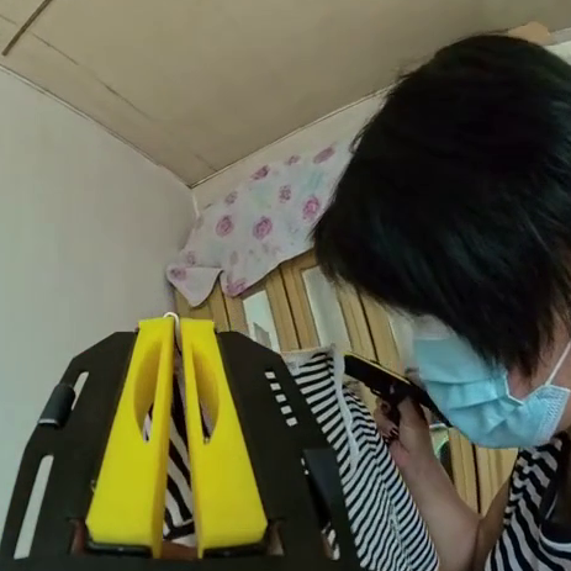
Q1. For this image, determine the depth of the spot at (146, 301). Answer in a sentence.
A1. The spot at (146, 301) sits 1.71 meters from the camera.

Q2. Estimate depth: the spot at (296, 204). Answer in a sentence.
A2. The distance from the camera to the spot at (296, 204) is 1.82 meters.

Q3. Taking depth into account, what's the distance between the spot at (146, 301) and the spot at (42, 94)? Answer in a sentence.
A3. The straight-line distance between the spot at (146, 301) and the spot at (42, 94) is 1.23 meters.

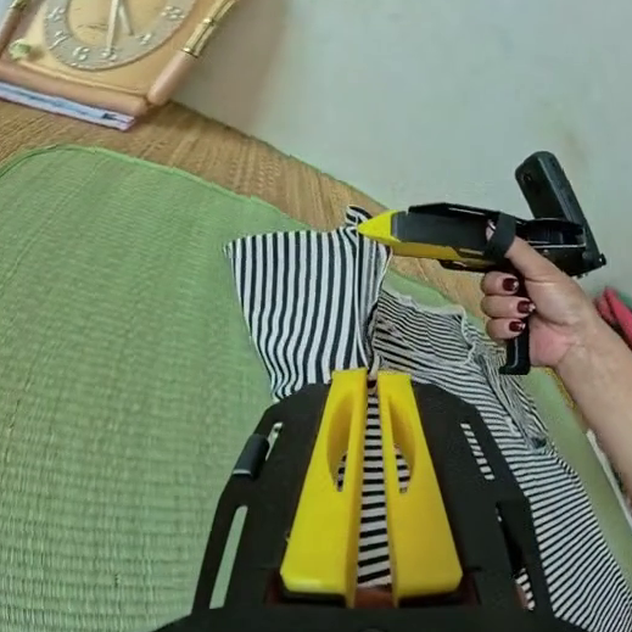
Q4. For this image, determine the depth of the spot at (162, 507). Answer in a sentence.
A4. The spot at (162, 507) sits 0.15 meters from the camera.

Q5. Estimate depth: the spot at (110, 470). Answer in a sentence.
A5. The distance from the camera to the spot at (110, 470) is 0.15 meters.

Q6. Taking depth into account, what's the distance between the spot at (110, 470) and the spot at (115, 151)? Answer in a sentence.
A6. The straight-line distance between the spot at (110, 470) and the spot at (115, 151) is 0.34 meters.

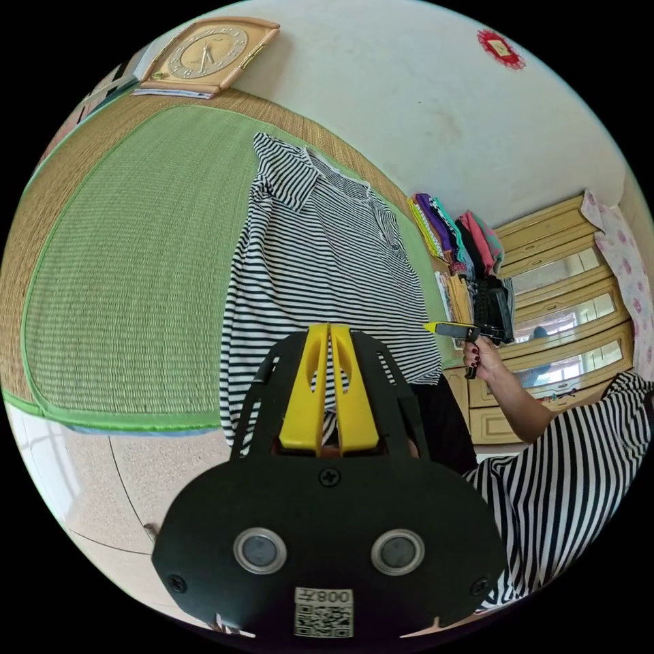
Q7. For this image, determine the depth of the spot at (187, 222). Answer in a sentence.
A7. The spot at (187, 222) sits 0.17 meters from the camera.

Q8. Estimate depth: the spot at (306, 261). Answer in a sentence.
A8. The distance from the camera to the spot at (306, 261) is 0.26 meters.

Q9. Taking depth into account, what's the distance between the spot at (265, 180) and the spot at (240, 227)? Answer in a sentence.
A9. The straight-line distance between the spot at (265, 180) and the spot at (240, 227) is 0.11 meters.

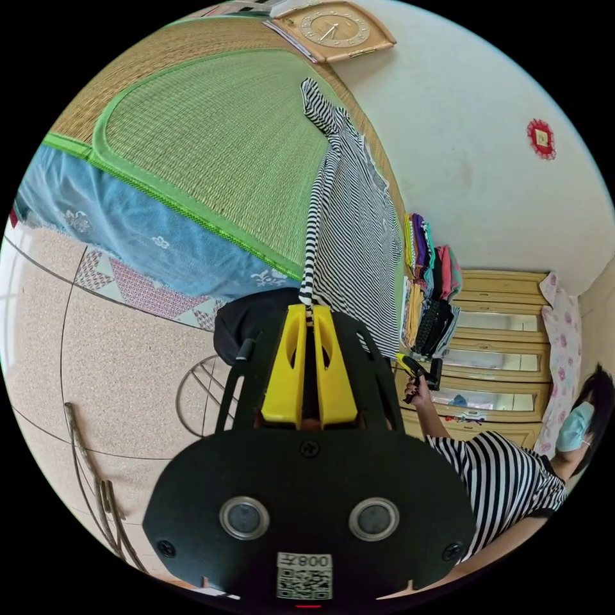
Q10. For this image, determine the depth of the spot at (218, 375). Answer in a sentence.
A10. The spot at (218, 375) sits 0.58 meters from the camera.

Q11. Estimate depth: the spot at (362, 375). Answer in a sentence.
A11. The distance from the camera to the spot at (362, 375) is 0.08 meters.

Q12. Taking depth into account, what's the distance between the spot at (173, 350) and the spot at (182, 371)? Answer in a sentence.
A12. The straight-line distance between the spot at (173, 350) and the spot at (182, 371) is 0.08 meters.

